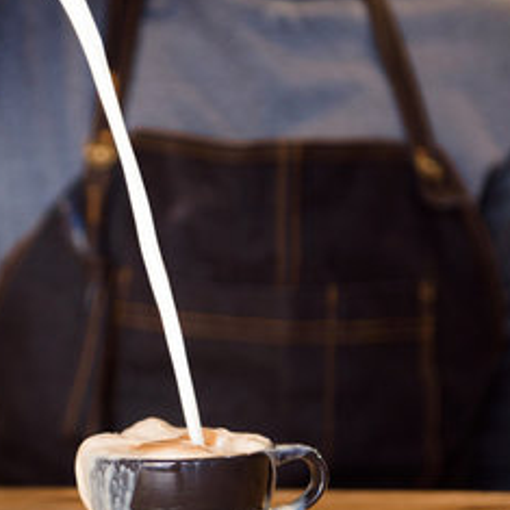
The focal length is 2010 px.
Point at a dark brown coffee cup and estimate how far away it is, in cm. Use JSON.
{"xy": [198, 495], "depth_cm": 97.2}
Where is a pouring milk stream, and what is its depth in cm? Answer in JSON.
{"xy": [120, 137], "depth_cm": 105.6}
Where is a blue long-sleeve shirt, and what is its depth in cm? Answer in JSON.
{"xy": [198, 68], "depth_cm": 143.3}
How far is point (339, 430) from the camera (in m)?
1.379
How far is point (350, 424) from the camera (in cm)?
138.0
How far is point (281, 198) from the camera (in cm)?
138.2
